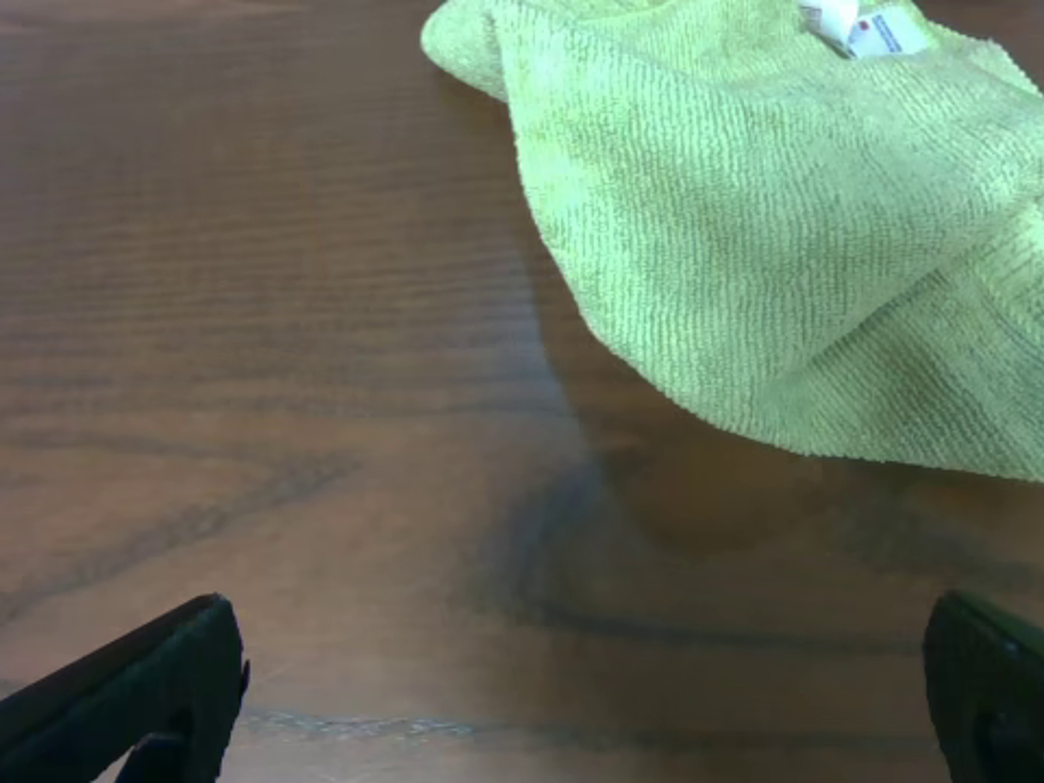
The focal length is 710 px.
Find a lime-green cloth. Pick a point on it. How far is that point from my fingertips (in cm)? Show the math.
Where the fingertips would meet: pixel (570, 647), depth ≈ 9.5 cm
Lime-green cloth: pixel (866, 259), depth ≈ 14.9 cm
Forward = object depth − fingertip depth = 14.9 − 9.5 = 5.4 cm
Right of the fingertips ≈ 6.2 cm
Down from the fingertips ≈ -6.2 cm
Distance = √(forward² + right² + down²) = √(5.4² + 6.2² + (-6.2)²) = 10.3 cm
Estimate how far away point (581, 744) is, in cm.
16.0
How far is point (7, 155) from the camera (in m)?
0.240
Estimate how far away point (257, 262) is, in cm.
21.7
